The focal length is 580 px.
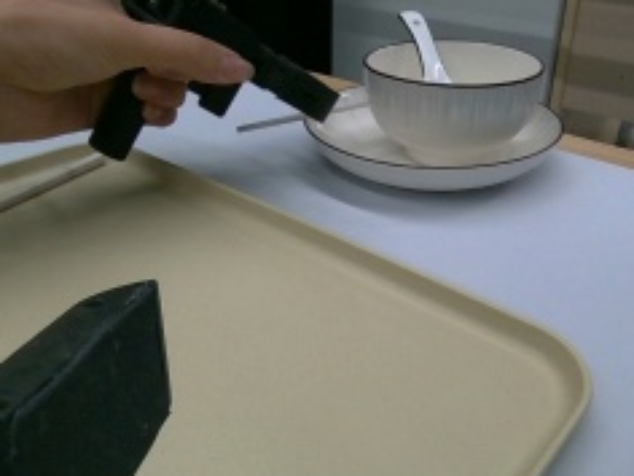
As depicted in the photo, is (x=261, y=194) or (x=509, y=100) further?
(x=261, y=194)

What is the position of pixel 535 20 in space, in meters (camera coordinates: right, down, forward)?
(0.581, -0.576, 1.525)

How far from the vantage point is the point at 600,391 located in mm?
214

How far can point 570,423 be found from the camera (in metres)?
0.186

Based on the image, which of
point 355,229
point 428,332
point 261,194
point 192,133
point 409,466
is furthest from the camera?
point 192,133

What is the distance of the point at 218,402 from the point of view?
0.716 ft

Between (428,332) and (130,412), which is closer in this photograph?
(130,412)

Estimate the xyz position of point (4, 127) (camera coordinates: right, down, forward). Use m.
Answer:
(-0.162, -0.057, 0.321)

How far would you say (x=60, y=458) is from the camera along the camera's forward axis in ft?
0.212

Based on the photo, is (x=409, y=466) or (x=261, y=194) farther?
(x=261, y=194)

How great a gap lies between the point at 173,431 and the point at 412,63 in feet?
0.995

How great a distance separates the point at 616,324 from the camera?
0.816ft

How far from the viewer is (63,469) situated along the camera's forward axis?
0.065 m

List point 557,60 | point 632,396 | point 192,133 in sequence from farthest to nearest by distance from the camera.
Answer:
point 557,60 > point 192,133 > point 632,396

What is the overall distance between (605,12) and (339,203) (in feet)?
3.896

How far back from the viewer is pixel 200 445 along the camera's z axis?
0.201 meters

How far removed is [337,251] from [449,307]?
68mm

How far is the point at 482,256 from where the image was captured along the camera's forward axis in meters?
0.302

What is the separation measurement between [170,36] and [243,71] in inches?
1.72

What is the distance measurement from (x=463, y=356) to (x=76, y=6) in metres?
0.252

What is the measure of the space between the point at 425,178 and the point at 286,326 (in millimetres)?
135

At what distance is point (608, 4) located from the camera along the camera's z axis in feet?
4.083

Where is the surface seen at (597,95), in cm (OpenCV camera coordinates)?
(66.9, -34.0, 135.0)
